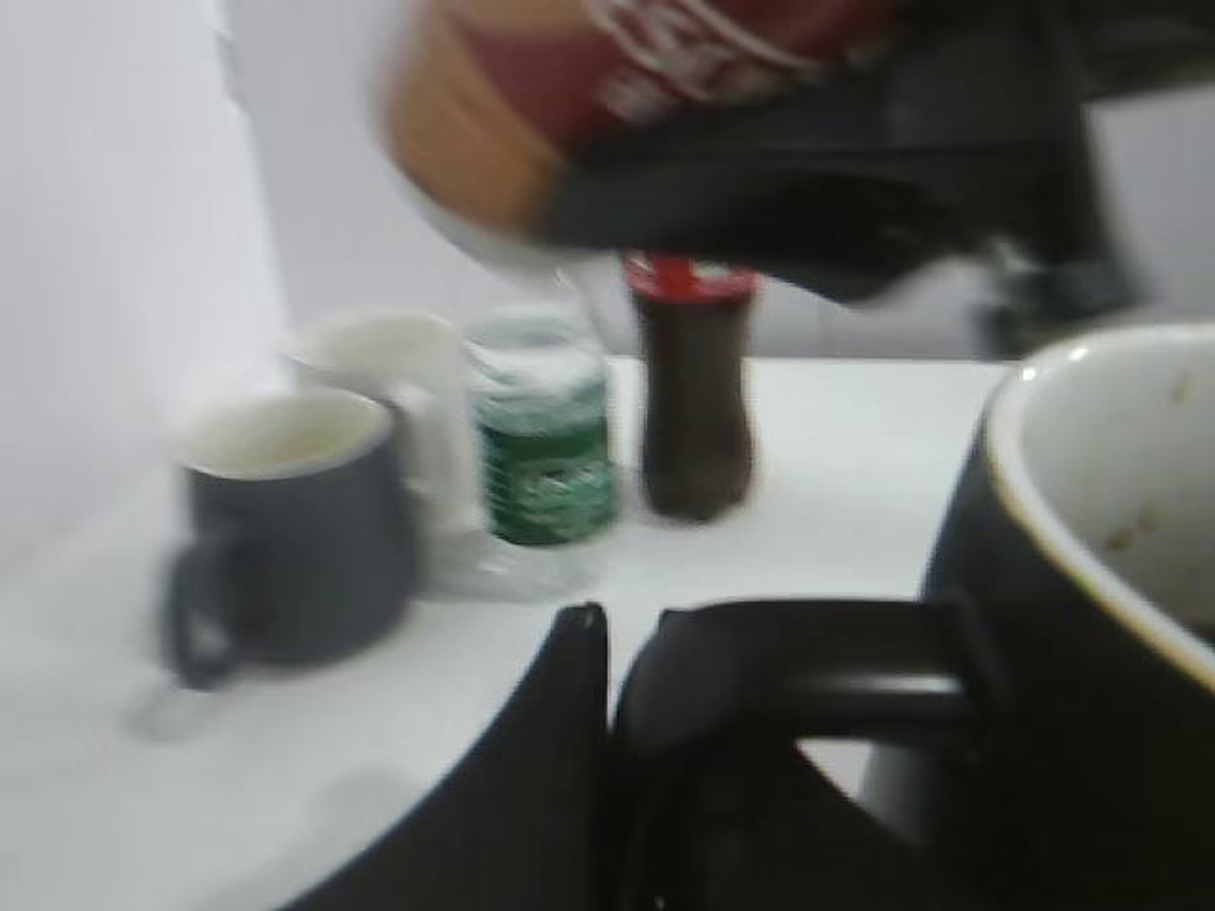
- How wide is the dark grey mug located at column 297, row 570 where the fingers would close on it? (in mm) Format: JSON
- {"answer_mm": 87}
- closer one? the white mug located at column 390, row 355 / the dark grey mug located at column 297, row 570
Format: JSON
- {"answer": "dark grey mug"}
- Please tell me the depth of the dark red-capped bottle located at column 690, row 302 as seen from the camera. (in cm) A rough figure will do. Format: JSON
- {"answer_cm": 40}
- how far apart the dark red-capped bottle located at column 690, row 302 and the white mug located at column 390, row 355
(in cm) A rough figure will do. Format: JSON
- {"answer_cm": 15}
